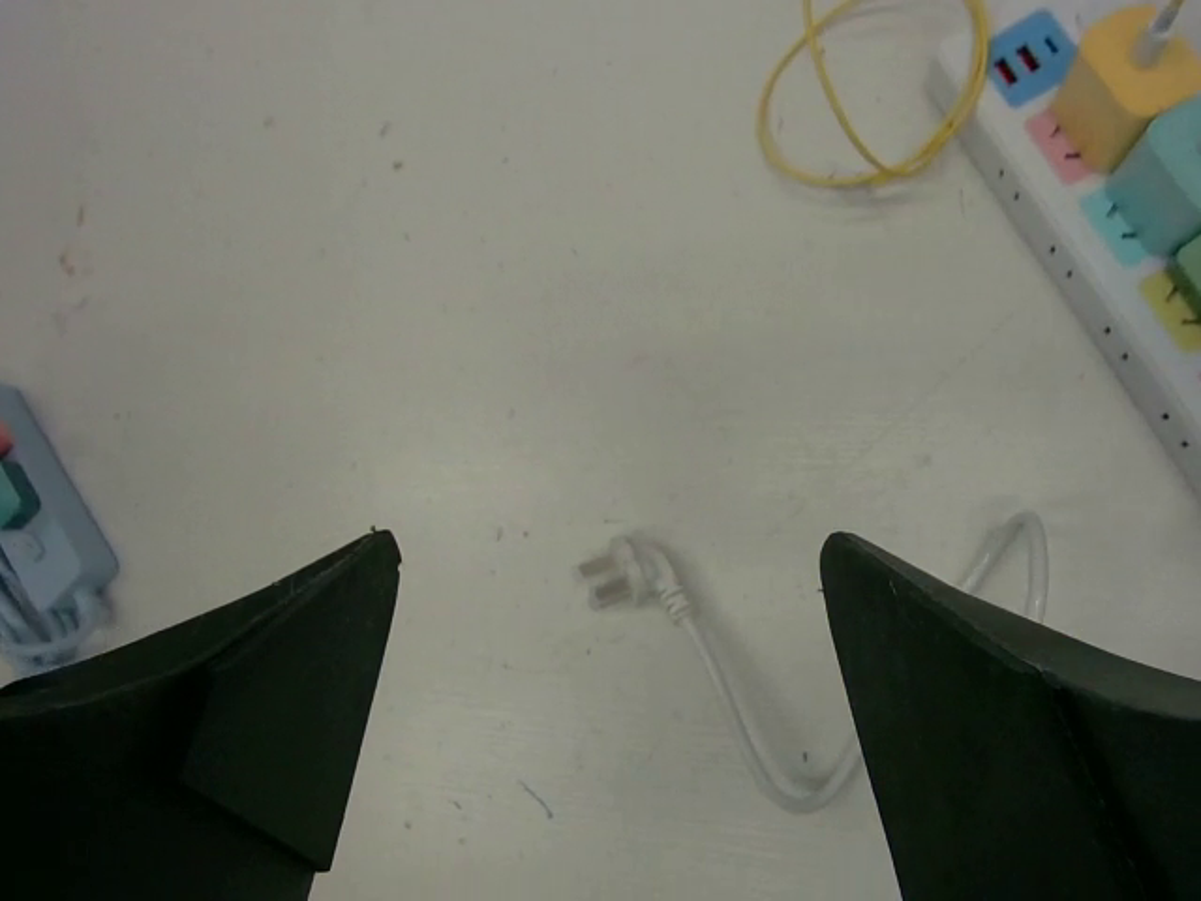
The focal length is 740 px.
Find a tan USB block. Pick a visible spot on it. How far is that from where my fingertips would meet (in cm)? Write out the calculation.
Where the fingertips would meet: at (608, 551), depth ≈ 14.9 cm
Tan USB block: at (1108, 102), depth ≈ 27.6 cm
Forward = object depth − fingertip depth = 27.6 − 14.9 = 12.7 cm
Right of the fingertips ≈ 18.8 cm
Down from the fingertips ≈ -15.4 cm
Distance = √(forward² + right² + down²) = √(12.7² + 18.8² + (-15.4)²) = 27.4 cm
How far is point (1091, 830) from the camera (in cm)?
6.5
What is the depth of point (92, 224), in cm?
50.9
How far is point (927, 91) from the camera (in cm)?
35.9
